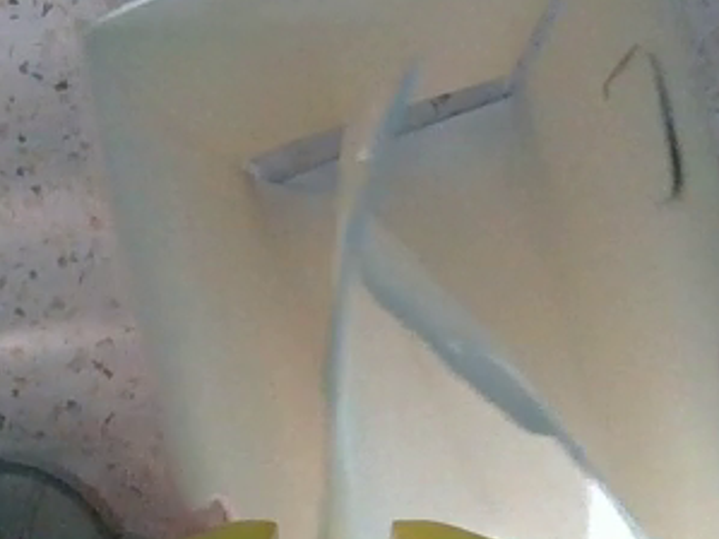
The open box at column 619, row 234 to the white coffee filter at column 354, row 258, how far? Tell me briefly.
Answer:
Estimated: 5.1 centimetres.
What depth would a depth sensor at the camera report for the white coffee filter at column 354, row 258? Tell me briefly.
Answer:
Close to 18.5 centimetres.
How far back from the lens is the spot at column 229, row 405? Tell me briefly.
Answer:
I'd say 18.7 centimetres.
